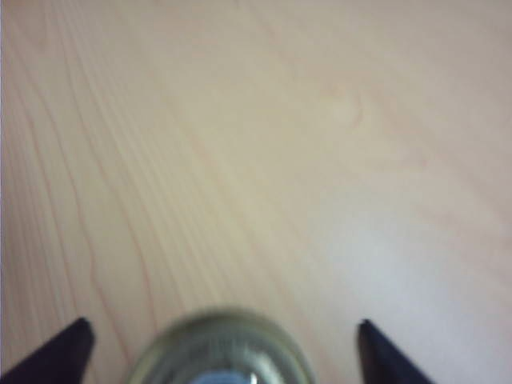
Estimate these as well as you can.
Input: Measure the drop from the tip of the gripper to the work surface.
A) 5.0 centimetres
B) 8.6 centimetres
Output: B
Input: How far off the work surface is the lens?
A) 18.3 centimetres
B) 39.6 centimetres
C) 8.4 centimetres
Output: A
